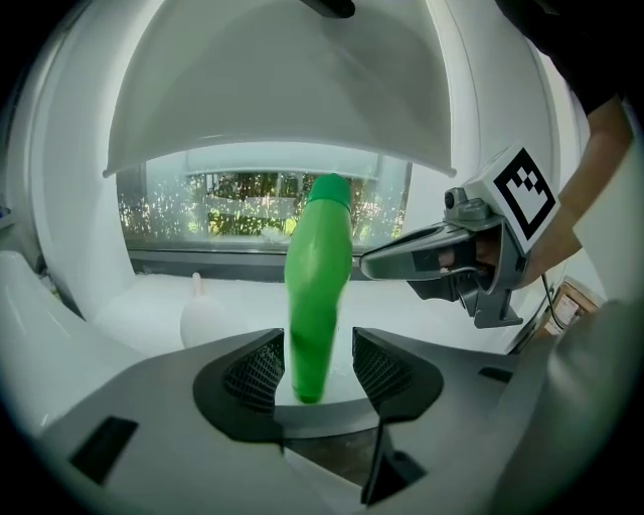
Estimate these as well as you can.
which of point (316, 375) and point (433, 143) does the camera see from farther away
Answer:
point (433, 143)
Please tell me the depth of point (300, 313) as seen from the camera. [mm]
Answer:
85 millimetres
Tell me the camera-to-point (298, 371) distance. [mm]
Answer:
97 millimetres
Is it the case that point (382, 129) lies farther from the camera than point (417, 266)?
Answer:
yes
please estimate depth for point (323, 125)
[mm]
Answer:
196 millimetres
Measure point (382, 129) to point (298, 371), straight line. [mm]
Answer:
344 millimetres
